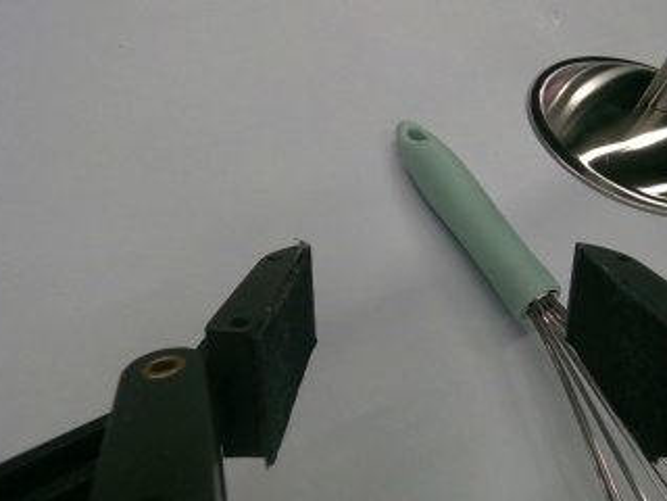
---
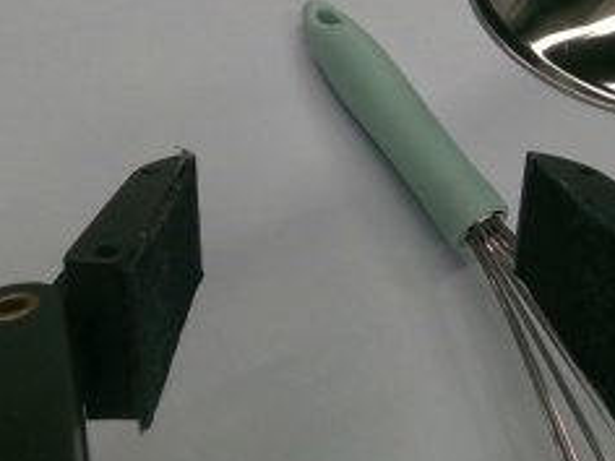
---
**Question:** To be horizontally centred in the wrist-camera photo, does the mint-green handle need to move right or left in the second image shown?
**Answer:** left

